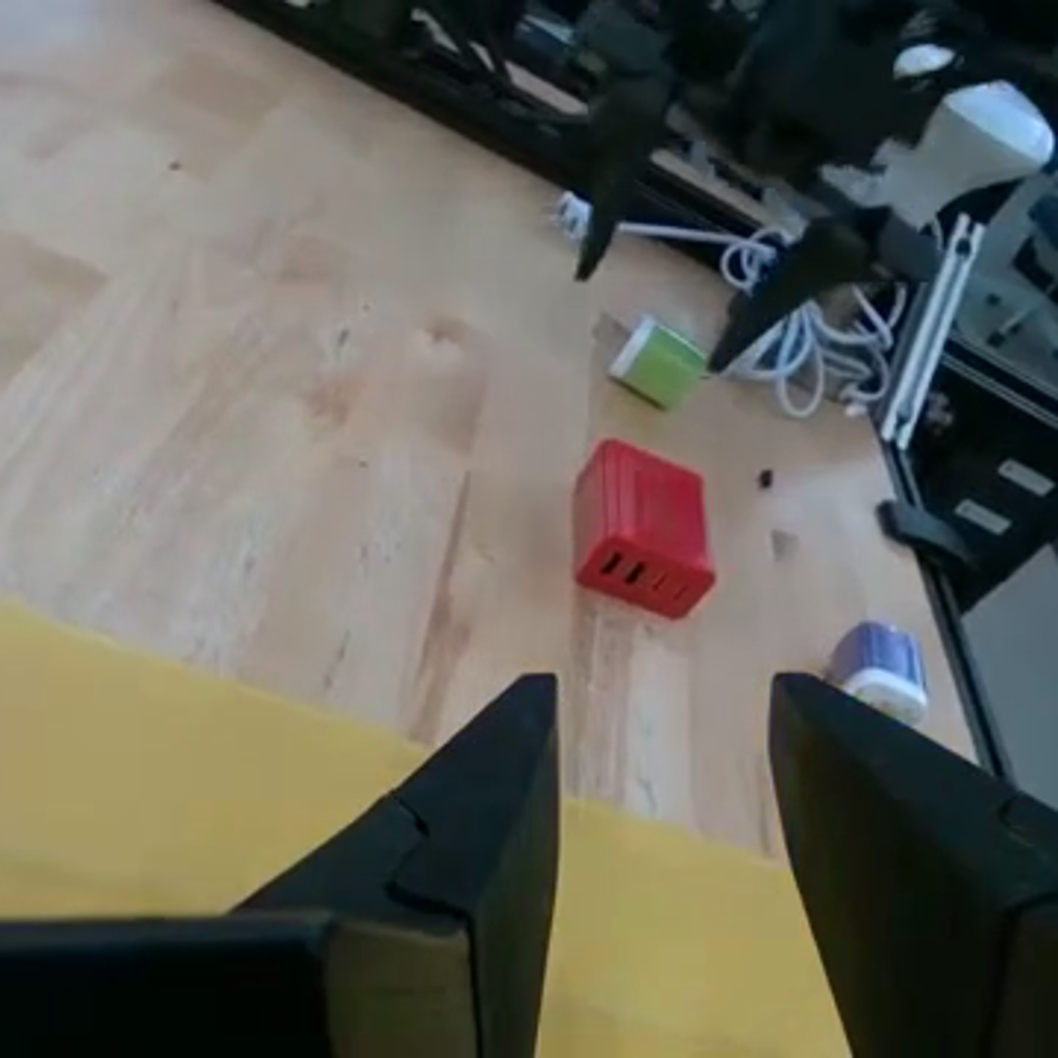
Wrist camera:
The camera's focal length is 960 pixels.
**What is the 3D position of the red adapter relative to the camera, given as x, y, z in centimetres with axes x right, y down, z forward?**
[2.3, -0.5, 33.4]

